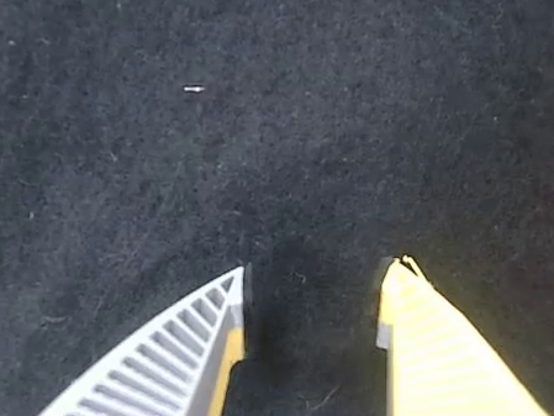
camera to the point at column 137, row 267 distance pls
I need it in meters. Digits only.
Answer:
0.14
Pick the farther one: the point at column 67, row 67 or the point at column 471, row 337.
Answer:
point at column 67, row 67
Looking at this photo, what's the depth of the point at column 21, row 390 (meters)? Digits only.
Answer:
0.13
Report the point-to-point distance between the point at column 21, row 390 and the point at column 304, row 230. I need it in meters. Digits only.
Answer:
0.08
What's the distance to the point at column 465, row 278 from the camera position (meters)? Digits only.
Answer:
0.14
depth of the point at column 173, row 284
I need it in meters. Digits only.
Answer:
0.14
